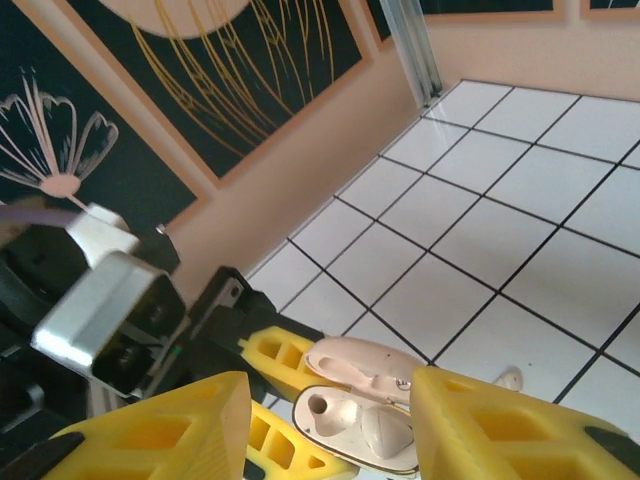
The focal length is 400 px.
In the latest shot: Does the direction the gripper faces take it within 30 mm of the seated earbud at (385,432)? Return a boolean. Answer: false
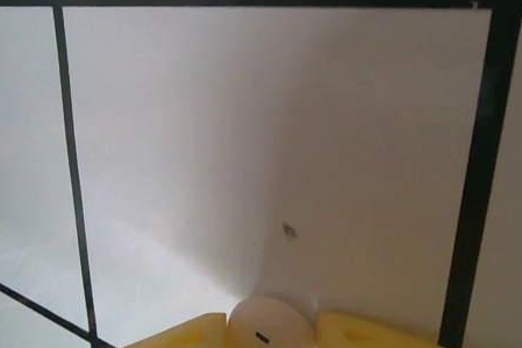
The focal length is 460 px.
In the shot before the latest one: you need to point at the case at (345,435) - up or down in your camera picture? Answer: down
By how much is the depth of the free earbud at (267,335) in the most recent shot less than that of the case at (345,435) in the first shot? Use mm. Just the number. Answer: 56
